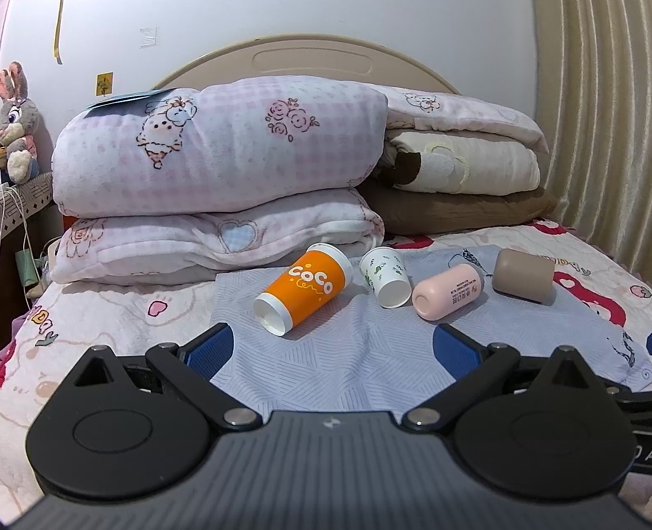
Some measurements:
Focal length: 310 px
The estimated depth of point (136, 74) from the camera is 76.8 cm.
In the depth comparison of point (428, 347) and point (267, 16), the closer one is point (428, 347).
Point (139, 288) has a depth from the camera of 47.2 cm.
